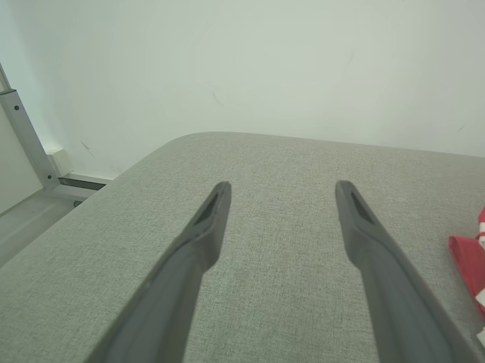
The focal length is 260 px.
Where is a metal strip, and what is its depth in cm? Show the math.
Location: (9, 100)
Opposite edges: (5, 90), (52, 188)
Size in pixels = sqrt((52 - 5)^2 + (188 - 90)^2) = 109 px
Real size ≈ 32.3 cm
Depth = focal length * real size / size in pixels = 260 * 32.3 / 109 = 77.0 cm
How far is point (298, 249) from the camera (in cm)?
25.0
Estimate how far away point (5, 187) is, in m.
0.74
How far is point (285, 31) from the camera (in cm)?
56.7
